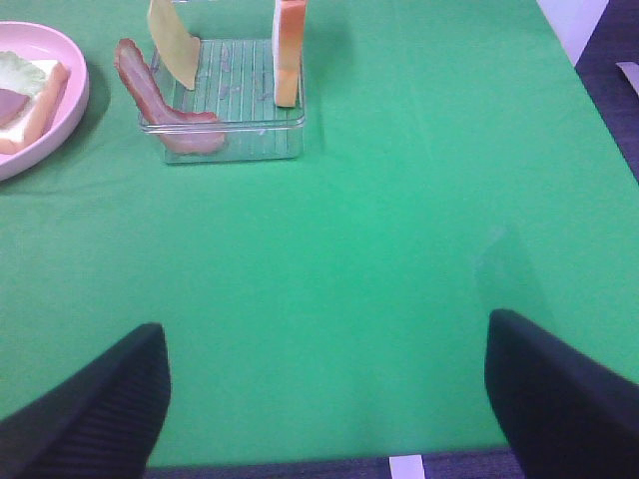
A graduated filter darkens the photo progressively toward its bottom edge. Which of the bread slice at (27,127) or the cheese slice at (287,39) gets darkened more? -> the bread slice
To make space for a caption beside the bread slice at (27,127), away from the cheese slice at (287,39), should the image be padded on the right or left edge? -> left
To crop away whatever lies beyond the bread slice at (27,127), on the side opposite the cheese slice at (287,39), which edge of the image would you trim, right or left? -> left
